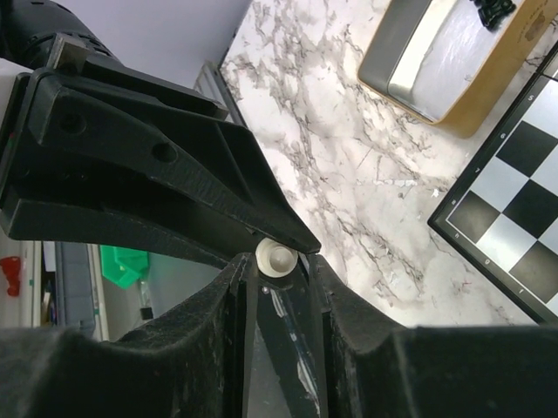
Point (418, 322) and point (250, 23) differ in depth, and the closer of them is point (418, 322).
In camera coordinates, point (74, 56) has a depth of 0.139 m.
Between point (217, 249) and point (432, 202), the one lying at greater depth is point (432, 202).
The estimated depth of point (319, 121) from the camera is 0.480 m.
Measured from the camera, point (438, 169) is 0.342 m away.
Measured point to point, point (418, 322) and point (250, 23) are 0.537 m apart.
